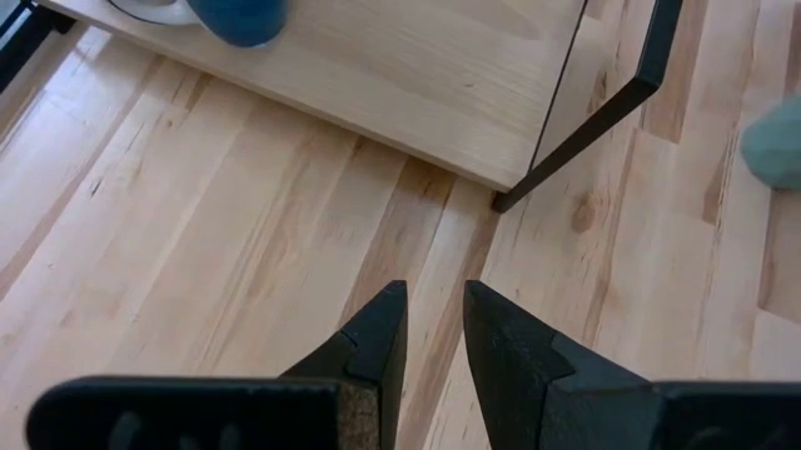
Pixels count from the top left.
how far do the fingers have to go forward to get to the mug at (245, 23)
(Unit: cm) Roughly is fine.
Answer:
Around 21 cm forward.
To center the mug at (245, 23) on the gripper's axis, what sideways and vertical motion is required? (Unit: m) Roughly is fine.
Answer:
Move the gripper 0.12 m to the left and 0.09 m up.
